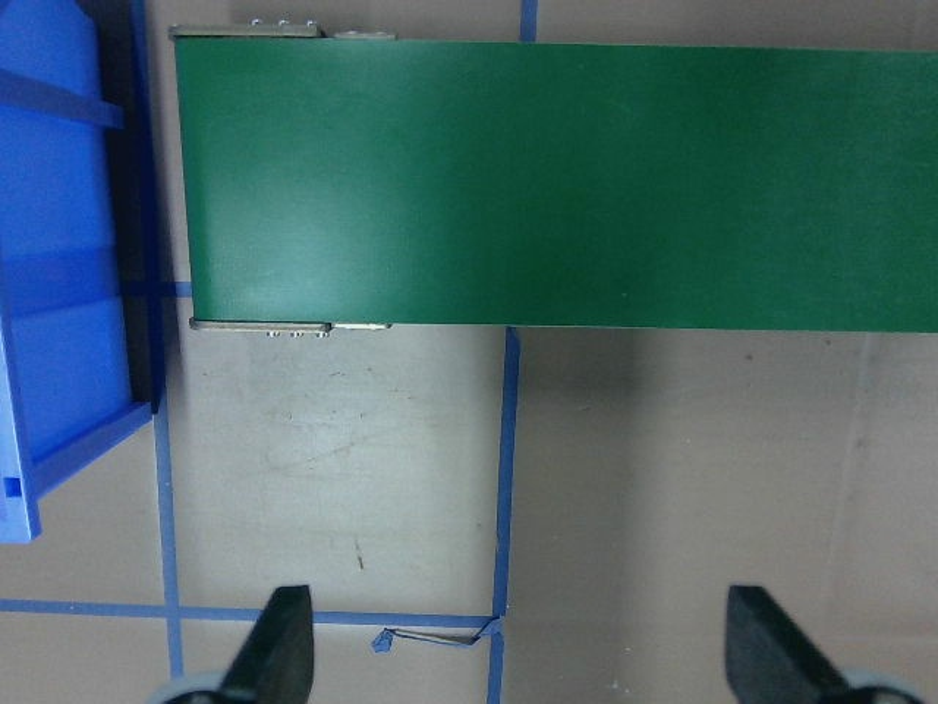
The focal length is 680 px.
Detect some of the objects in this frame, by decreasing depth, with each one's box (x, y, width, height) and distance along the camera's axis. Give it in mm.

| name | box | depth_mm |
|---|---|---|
| blue plastic bin | [0, 0, 151, 543] | 381 |
| green conveyor belt | [176, 37, 762, 294] | 368 |

